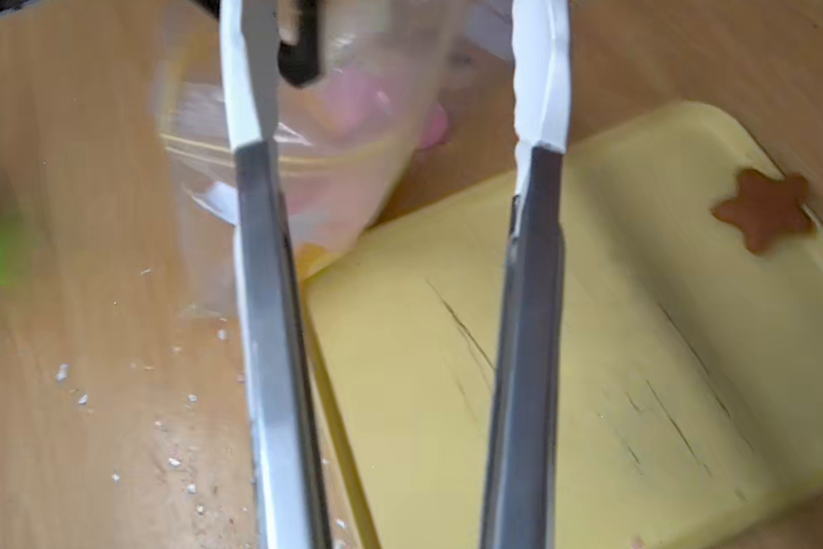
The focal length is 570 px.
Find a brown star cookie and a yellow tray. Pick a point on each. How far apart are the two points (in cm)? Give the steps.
Brown star cookie: at (764, 208), depth ≈ 33.8 cm
Yellow tray: at (713, 394), depth ≈ 30.7 cm
Offset in the image plane ≈ 10.8 cm
Depth offset = 33.8 − 30.7 = 3.1 cm
Distance = √(offset in the image plane² + depth offset²) = √(10.8² + 3.1²) = 11.2 cm
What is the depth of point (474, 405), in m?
0.320
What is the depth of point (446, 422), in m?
0.318
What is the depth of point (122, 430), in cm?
34.2
